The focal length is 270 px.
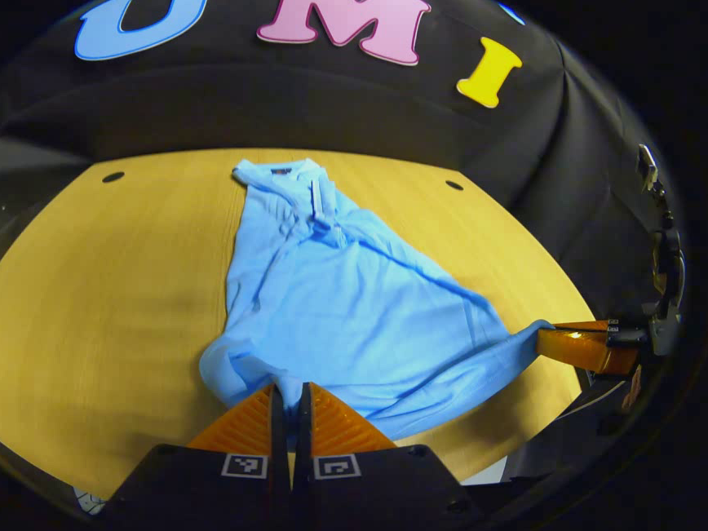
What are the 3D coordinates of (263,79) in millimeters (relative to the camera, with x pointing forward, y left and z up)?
(376, 148, 430)

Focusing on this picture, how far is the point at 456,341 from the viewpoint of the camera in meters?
0.249

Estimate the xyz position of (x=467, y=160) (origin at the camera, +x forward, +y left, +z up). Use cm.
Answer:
(69.9, -37.1, 36.0)

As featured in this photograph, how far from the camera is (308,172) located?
17.86 inches

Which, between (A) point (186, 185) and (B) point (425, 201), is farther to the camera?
(B) point (425, 201)

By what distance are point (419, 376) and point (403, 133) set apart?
0.612 metres

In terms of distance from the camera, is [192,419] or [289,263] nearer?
[192,419]

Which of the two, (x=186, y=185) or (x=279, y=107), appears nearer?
(x=186, y=185)

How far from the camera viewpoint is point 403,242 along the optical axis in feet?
1.101

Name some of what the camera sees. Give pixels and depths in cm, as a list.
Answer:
- wooden table (99, 298): 17.4 cm
- light blue polo shirt (328, 298): 24.9 cm

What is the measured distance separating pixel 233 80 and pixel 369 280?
19.87 inches

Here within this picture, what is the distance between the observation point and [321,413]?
0.333ft

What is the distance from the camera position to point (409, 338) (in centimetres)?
23.9

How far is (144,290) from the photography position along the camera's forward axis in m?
0.202

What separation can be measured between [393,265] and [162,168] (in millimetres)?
513

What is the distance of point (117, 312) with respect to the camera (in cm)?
17.2

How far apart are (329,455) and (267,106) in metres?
0.616

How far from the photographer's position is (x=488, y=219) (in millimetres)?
526
